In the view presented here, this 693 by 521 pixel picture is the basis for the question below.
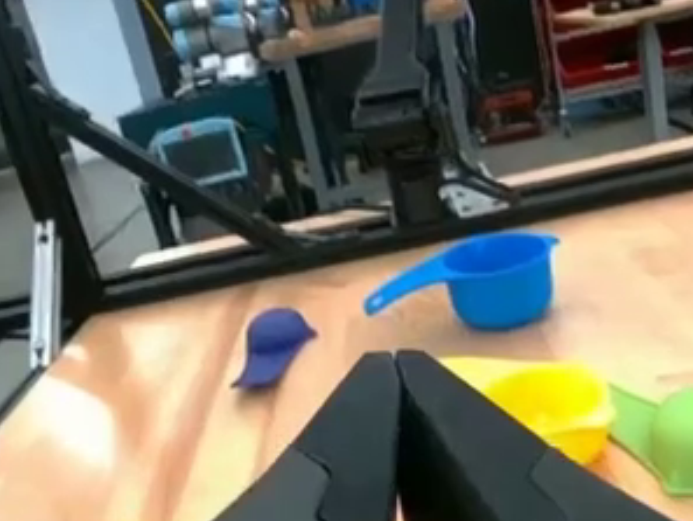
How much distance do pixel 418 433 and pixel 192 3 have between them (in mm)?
2817

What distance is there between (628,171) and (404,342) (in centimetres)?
34.2

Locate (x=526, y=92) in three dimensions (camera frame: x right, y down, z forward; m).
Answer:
(0.915, -0.863, 3.904)

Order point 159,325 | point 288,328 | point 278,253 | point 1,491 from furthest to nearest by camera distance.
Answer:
point 278,253, point 159,325, point 288,328, point 1,491

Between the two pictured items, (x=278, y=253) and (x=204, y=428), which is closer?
(x=204, y=428)

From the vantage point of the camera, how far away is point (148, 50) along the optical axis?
4920mm

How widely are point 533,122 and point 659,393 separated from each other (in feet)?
11.968

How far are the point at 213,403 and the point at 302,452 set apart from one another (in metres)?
0.478

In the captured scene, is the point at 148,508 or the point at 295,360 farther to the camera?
the point at 295,360

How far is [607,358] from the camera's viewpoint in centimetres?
47.5

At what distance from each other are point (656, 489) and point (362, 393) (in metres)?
0.317

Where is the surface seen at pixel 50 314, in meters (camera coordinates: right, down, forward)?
(-0.280, 0.051, 0.700)

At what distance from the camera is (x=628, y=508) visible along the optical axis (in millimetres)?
63

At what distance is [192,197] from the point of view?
0.734m

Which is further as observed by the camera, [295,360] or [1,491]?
[295,360]

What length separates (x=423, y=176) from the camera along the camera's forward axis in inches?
28.70

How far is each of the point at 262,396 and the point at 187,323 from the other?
7.44 inches

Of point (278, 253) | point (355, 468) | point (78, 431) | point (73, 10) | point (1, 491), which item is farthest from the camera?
point (73, 10)

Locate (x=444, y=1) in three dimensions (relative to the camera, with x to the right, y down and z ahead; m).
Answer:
(0.344, -0.921, 2.688)

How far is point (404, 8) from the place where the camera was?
749 mm

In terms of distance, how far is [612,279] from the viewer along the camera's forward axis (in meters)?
0.579

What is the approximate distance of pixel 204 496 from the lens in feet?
1.411

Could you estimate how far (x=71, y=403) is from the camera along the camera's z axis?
0.587m
